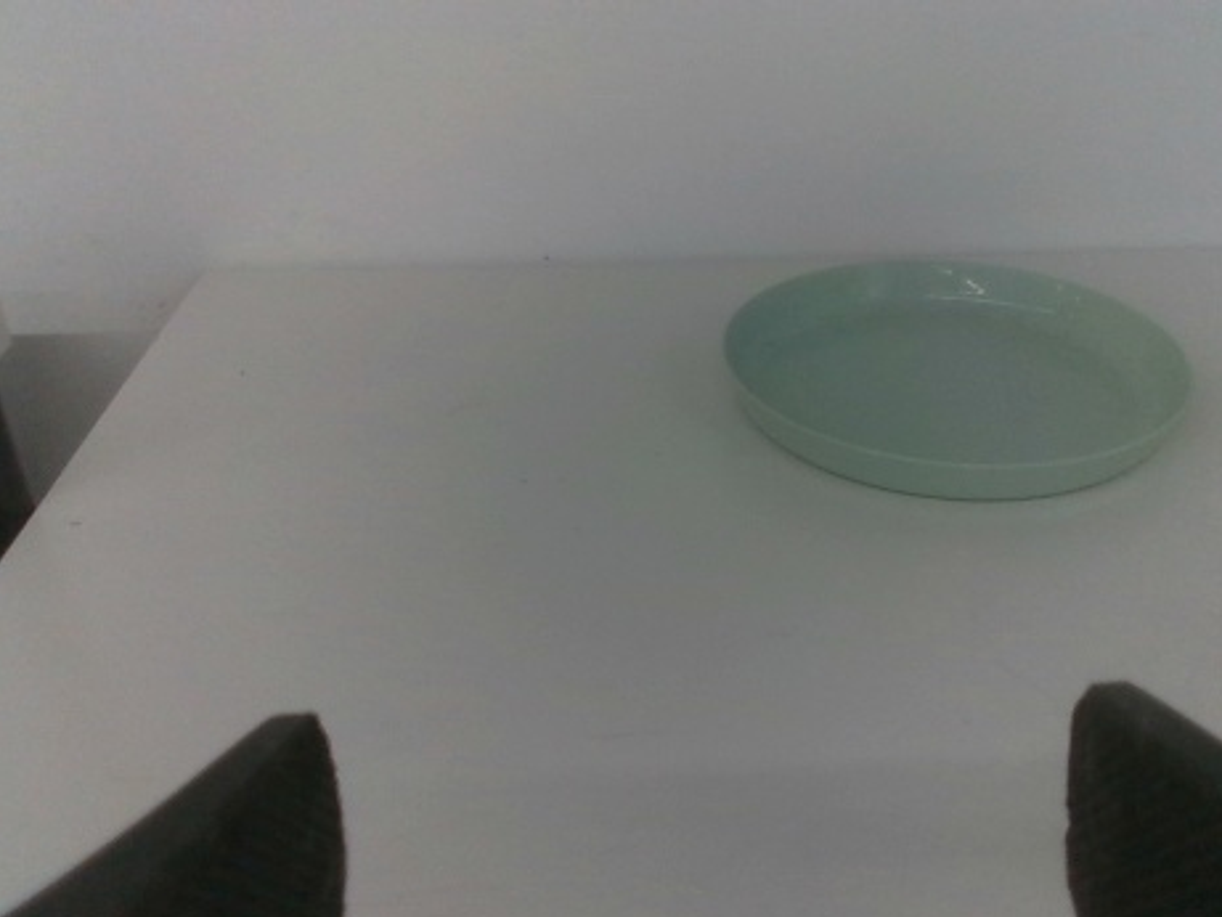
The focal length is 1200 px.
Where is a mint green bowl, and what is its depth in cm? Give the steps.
Location: (955, 380)
Endpoints: (730, 368), (1188, 393)
Apparent size = √((1188 - 730)² + (393 - 368)²) = 459 px
Actual size ≈ 18.1 cm
Depth = focal length · actual size / apparent size = 1200 · 18.1 / 459 = 47.3 cm
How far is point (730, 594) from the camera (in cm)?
38.9
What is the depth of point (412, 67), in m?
0.57
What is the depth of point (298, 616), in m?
0.38
